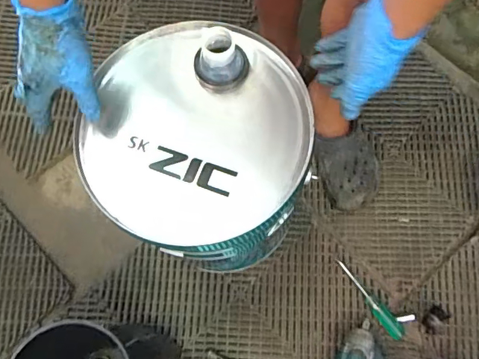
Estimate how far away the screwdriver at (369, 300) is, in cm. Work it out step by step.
Edges: (338, 263), (404, 335)
True size across the line of sight ≈ 18.1 cm
Size in the image = √((404 − 338)² + (335 − 263)²) = 98 px
Focal length ≈ 470 px
Distance from the camera = focal length × true size ÷ size in the image = 470 × 18.1 ÷ 98 = 86.8 cm
